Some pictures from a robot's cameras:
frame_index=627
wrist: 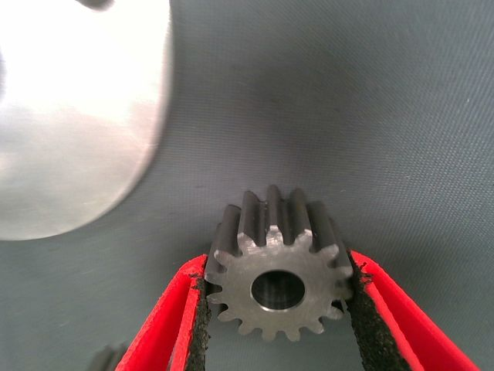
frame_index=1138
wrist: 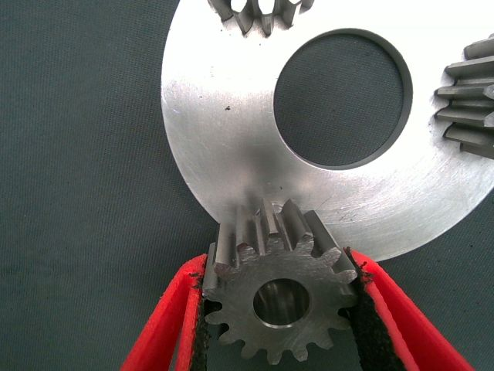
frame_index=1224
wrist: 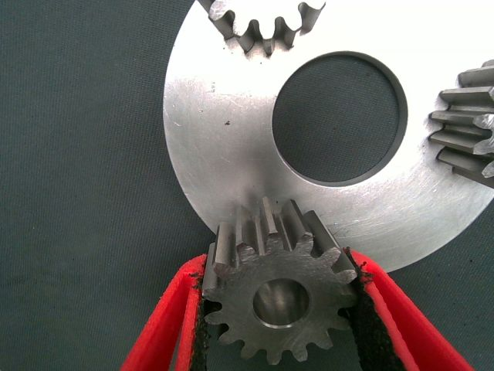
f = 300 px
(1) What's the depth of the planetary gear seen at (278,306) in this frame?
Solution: approximately 83 mm
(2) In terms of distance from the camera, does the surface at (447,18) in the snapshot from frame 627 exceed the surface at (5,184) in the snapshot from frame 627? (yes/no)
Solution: no
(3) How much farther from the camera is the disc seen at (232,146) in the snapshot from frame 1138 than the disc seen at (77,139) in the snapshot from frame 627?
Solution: 27 mm
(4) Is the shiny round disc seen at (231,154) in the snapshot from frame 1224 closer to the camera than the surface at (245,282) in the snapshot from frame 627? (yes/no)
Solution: no
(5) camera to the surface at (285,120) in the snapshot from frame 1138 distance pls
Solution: approximately 118 mm
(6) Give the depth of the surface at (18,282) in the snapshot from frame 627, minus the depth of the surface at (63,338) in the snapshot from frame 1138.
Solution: -32 mm
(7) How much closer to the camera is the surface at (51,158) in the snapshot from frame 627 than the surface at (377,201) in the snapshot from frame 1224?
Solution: 27 mm
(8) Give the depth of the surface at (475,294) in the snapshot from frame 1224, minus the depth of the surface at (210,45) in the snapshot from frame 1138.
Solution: 29 mm
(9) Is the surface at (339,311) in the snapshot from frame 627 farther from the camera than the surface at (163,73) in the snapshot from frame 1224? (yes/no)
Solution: no
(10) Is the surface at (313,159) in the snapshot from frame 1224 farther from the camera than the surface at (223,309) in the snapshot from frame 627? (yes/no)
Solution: yes
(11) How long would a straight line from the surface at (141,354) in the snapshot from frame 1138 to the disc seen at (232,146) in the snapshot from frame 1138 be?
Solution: approximately 77 mm
